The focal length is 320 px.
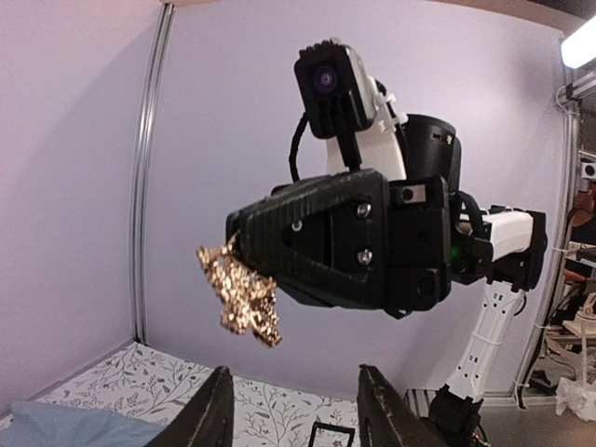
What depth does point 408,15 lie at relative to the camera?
0.595m

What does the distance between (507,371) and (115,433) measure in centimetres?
84.5

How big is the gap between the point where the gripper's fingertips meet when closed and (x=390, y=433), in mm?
38

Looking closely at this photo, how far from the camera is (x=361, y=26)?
62.1cm

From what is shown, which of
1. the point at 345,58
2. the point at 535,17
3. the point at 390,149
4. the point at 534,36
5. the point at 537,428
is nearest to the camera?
the point at 345,58

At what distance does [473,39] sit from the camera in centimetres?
56.6

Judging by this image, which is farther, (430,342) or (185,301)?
(185,301)

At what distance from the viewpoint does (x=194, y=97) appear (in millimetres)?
720

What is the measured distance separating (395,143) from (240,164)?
0.565m

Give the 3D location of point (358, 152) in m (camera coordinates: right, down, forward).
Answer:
(0.035, -0.038, 0.173)

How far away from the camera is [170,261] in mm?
762

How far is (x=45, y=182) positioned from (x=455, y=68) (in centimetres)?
87.7

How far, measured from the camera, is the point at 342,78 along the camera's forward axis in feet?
0.507

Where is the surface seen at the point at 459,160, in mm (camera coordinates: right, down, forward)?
(138, -49, 240)

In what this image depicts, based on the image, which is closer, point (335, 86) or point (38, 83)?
point (335, 86)

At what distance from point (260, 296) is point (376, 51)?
681mm

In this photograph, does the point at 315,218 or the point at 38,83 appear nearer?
the point at 315,218

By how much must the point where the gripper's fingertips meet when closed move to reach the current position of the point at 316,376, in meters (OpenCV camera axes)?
(0.050, 0.324, 0.604)

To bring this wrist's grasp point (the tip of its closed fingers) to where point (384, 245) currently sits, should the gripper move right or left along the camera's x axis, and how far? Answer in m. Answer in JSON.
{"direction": "right", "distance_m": 0.041}

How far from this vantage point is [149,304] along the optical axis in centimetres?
78.8

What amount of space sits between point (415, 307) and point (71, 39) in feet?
2.345

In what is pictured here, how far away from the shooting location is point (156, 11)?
0.680 m

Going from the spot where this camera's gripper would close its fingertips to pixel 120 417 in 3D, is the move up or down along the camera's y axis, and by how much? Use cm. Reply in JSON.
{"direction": "down", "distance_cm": 30.9}

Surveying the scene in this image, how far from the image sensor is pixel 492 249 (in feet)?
0.789

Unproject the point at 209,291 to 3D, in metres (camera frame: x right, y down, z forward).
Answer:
(-0.209, 0.177, 0.744)

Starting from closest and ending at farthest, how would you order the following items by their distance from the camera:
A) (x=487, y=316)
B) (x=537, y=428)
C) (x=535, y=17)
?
(x=487, y=316) < (x=537, y=428) < (x=535, y=17)

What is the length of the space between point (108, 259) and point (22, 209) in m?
0.280
